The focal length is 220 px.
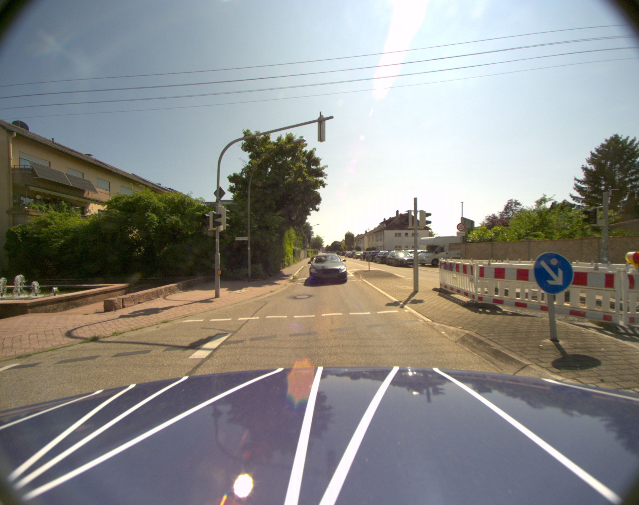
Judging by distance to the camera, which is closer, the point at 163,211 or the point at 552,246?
the point at 552,246

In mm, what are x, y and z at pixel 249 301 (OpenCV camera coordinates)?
(-2609, 1706, 8183)

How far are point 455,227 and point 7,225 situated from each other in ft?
95.6

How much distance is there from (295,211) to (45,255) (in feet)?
45.6

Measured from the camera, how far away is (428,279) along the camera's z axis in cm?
1237

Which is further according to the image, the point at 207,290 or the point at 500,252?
the point at 500,252

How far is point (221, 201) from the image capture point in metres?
8.06

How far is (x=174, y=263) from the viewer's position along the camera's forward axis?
1177 cm

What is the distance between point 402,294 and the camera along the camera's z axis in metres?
7.98

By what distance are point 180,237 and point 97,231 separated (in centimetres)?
381

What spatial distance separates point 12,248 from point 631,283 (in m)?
26.0

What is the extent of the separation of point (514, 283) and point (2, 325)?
1231cm

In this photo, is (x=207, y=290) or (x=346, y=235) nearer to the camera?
(x=207, y=290)

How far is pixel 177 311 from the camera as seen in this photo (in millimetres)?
6861

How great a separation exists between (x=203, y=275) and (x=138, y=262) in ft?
15.8

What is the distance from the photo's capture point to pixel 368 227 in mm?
77808

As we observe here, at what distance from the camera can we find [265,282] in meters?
12.6

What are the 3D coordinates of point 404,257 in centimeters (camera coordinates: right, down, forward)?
(798, 22, 2132)

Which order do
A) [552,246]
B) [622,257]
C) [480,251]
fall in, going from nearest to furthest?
[622,257], [552,246], [480,251]

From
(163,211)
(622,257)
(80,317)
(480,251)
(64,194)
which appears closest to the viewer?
(80,317)

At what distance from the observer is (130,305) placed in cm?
684

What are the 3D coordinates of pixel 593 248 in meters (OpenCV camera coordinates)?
(10.76, -0.25, 8.86)

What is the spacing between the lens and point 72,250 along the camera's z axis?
11.8 m
